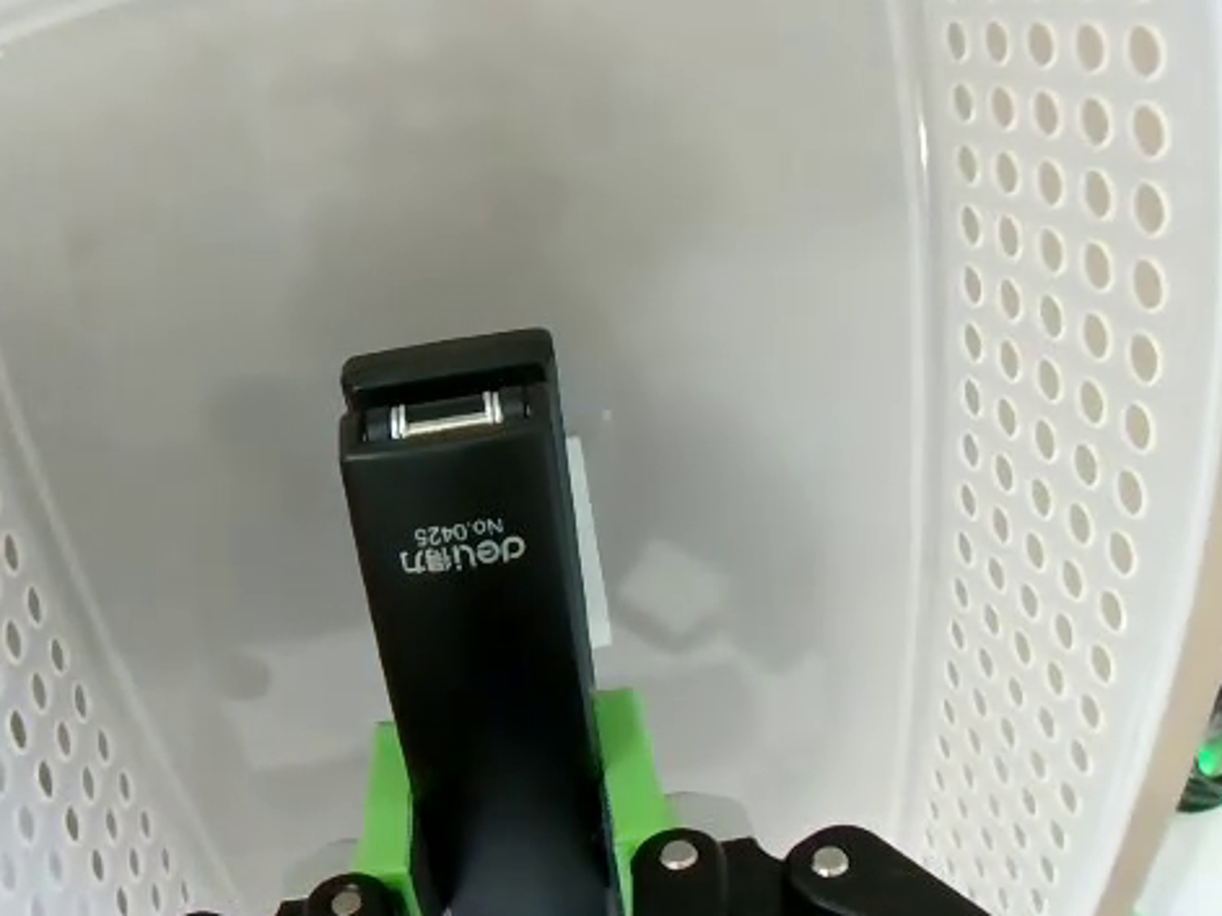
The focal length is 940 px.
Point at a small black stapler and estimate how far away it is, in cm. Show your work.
Pixel: (478, 670)
Edges: (390, 703), (592, 674)
Apparent size = √((592 − 390)² + (703 − 674)²) = 204 px
Real size ≈ 2.7 cm
Distance = focal length × real size ÷ apparent size = 940 × 2.7 ÷ 204 = 12.4 cm
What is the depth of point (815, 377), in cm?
18.2
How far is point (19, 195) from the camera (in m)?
0.148
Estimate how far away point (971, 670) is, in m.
0.196
